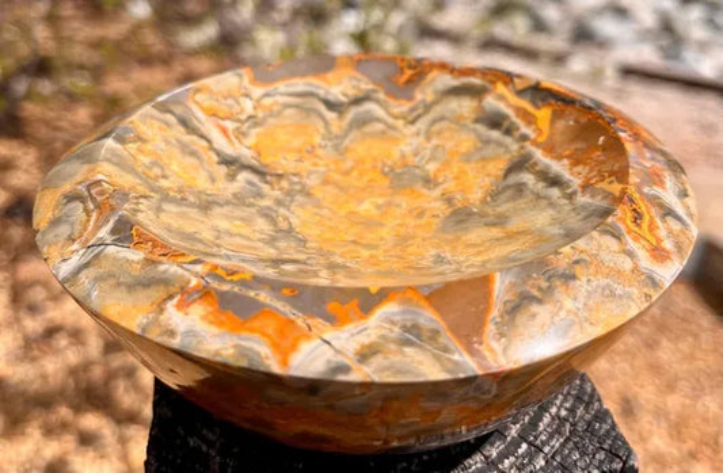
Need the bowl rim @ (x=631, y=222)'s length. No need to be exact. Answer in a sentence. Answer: Physically, the bowl rim @ (x=631, y=222) is about 5 in in length.
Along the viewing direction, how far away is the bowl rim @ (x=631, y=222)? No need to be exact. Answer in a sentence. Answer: In camera coordinates, the bowl rim @ (x=631, y=222) has a depth of 9 in.
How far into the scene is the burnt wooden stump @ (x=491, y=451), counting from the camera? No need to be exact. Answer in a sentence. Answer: The burnt wooden stump @ (x=491, y=451) sits 10 in from the camera.
